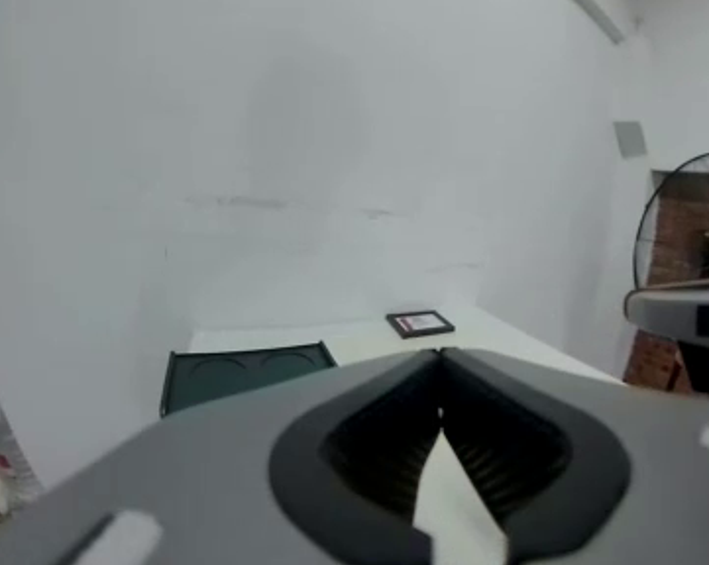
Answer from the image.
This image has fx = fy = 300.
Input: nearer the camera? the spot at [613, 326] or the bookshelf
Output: no bookshelf visible
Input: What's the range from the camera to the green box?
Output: 43.4 cm
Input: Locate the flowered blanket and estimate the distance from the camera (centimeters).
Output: no flowered blanket in view
